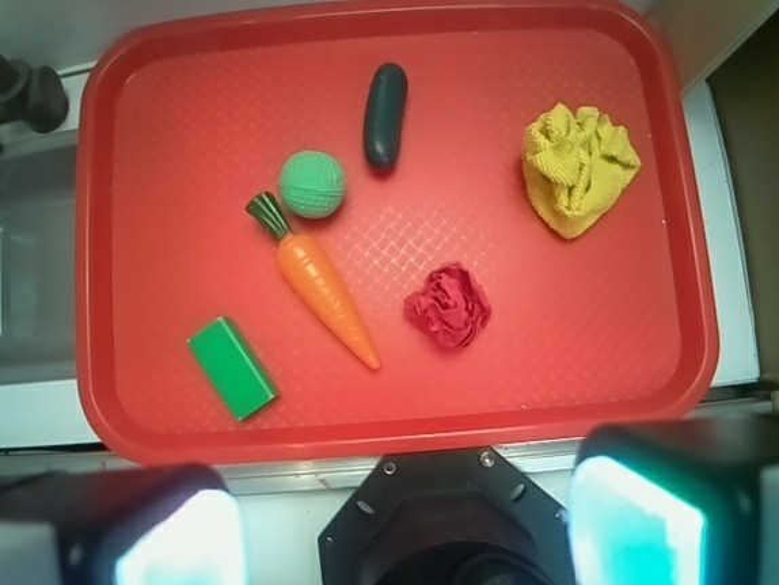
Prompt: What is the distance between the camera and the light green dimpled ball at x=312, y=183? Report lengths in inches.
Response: Approximately 10.3 in.

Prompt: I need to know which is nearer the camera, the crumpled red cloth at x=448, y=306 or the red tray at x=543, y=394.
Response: The crumpled red cloth.

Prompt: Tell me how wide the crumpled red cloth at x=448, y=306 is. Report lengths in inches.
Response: Approximately 1.7 in.

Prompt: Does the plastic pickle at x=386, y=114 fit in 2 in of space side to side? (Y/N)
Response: Y.

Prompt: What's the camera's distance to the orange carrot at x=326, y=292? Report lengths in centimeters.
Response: Approximately 26.8 cm.

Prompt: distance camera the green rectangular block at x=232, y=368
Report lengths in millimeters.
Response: Approximately 271 mm.

